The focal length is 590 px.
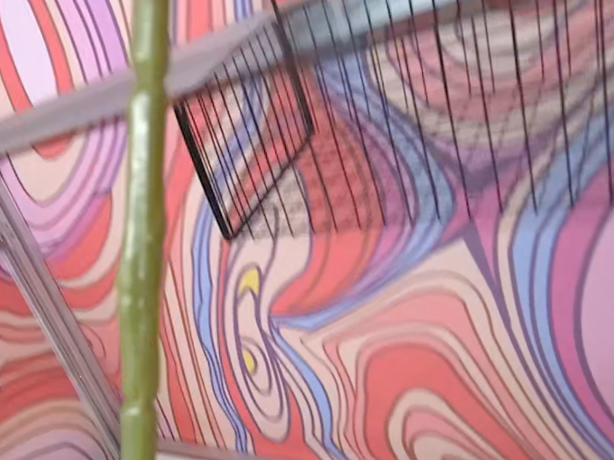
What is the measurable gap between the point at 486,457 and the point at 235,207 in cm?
33.8

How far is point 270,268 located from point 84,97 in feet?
0.807

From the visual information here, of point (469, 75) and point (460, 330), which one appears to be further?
point (460, 330)

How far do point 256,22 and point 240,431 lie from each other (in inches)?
18.99

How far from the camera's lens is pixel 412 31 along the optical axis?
47.8 centimetres

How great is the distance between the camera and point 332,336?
634 mm

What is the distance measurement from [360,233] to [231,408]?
0.301 m

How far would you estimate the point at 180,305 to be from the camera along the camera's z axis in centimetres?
69.2

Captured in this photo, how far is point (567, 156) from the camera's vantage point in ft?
1.607

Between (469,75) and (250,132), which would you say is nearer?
(469,75)

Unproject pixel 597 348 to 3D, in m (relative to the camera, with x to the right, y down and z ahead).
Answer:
(0.217, 0.093, 0.545)

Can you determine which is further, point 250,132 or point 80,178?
point 80,178

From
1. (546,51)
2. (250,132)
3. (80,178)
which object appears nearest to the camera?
(546,51)

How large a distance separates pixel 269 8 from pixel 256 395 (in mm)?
409

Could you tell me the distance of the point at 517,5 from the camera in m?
0.454

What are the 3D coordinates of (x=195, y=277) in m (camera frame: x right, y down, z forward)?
(-0.128, 0.050, 0.664)

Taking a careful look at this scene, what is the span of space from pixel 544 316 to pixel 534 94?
6.75 inches

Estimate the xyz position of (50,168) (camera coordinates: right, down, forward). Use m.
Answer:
(-0.300, -0.072, 0.657)

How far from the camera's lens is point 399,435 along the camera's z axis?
2.160 feet

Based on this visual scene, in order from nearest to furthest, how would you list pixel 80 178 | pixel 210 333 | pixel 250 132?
pixel 250 132 < pixel 80 178 < pixel 210 333

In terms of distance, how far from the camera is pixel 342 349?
635 mm

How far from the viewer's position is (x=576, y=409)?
574 millimetres

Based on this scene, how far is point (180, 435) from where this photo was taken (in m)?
0.809
